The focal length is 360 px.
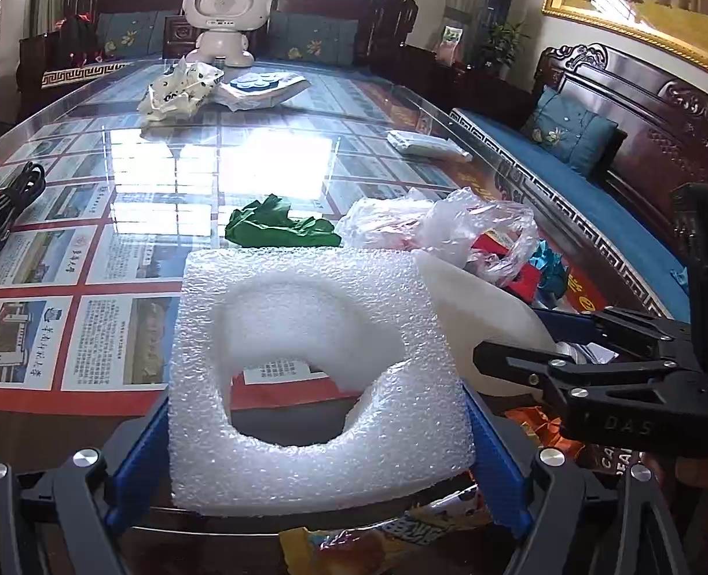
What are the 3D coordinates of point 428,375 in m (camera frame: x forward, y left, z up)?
(0.102, -0.022, -0.026)

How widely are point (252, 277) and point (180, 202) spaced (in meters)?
0.216

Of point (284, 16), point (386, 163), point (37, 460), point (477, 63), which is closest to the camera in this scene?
point (37, 460)

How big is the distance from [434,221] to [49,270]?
26.7 centimetres

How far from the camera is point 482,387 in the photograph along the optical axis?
188mm

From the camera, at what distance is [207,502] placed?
6.5 centimetres

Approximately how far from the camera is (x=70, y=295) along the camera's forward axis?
174 millimetres

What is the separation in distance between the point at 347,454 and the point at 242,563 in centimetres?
8.7

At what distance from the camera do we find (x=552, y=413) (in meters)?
0.157

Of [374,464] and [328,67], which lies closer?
[374,464]

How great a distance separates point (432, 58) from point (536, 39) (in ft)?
2.841

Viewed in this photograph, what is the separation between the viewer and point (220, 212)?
28.0cm

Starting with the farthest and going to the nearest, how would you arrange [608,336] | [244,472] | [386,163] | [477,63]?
1. [477,63]
2. [386,163]
3. [608,336]
4. [244,472]

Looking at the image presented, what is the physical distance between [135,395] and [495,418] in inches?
6.31

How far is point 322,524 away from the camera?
13.1 cm

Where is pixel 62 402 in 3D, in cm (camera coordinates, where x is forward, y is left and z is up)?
(12.8, 14.5, -5.9)

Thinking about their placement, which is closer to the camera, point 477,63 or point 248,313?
point 248,313

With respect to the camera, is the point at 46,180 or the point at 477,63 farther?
the point at 477,63

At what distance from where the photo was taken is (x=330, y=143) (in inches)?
18.18

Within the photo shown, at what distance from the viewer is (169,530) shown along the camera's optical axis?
0.108 meters

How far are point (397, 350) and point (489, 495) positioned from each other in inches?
2.04

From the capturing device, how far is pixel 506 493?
0.229ft

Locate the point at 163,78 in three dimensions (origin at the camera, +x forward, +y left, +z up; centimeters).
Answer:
(41.5, 28.0, 32.2)
